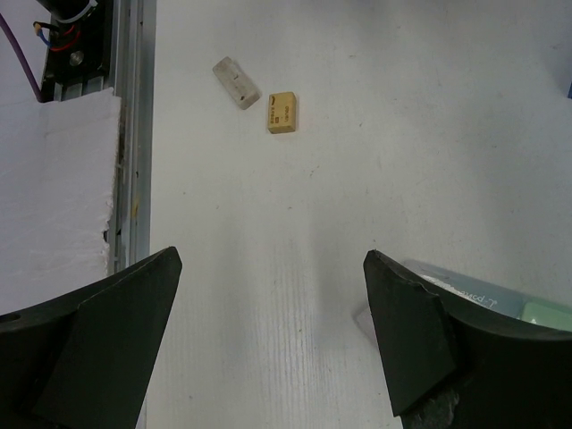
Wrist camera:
Answer this for the image: point column 75, row 334 closer to the camera than the yellow eraser at column 282, row 113?
A. Yes B. No
A.

Compare the depth of point column 279, row 361 and point column 158, row 283; which is closer to the camera?
A. point column 279, row 361 B. point column 158, row 283
B.

I want to know how far point column 30, row 29 is from the camera.
A. 45.0cm B. 30.6cm
A.

Tell me the distance from the camera to point column 558, row 313.
A. 90.4cm B. 9.8cm C. 43.1cm D. 20.5cm
D.

Please report the distance between the lens and point column 347, row 214.
A. 17.3cm B. 27.1cm
B.

